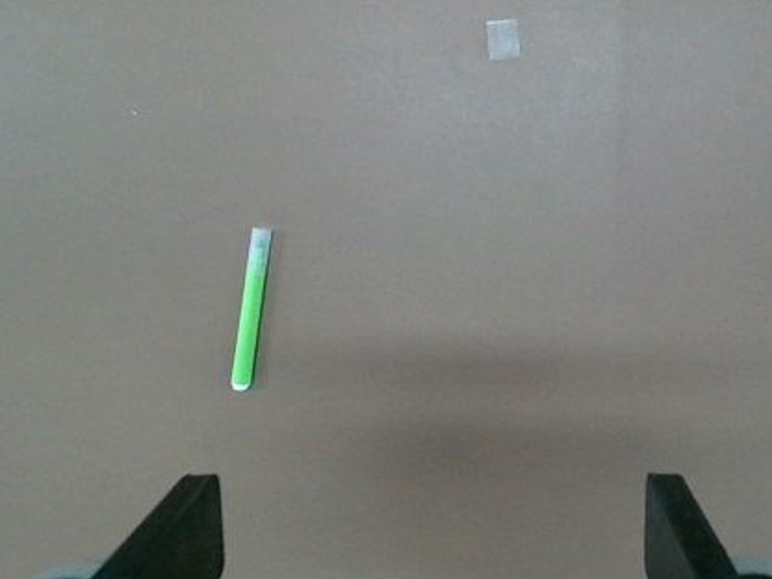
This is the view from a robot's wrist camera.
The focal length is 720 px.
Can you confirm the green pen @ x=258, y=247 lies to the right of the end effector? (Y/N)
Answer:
N
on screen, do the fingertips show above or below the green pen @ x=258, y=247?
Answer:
below
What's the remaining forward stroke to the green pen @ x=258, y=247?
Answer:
41 cm
